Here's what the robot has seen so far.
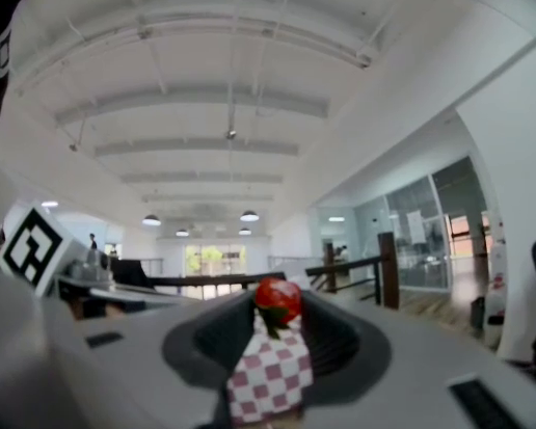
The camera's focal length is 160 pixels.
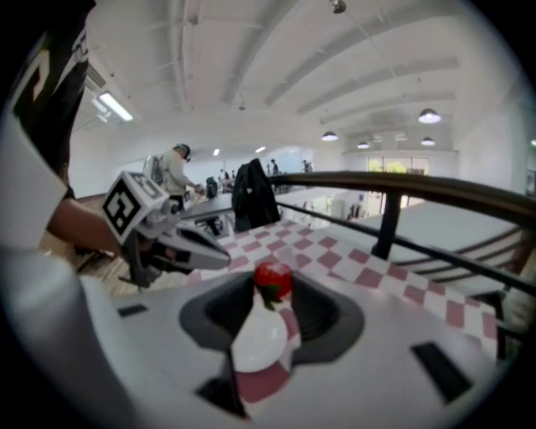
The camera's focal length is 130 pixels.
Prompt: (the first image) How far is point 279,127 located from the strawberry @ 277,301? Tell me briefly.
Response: Best guess: 3.52 m.

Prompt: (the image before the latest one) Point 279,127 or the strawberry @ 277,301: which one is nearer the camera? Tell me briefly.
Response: The strawberry @ 277,301 is in front.

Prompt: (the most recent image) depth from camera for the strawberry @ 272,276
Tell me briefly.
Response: 0.10 m.

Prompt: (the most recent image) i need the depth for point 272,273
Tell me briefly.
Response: The depth is 0.10 m.

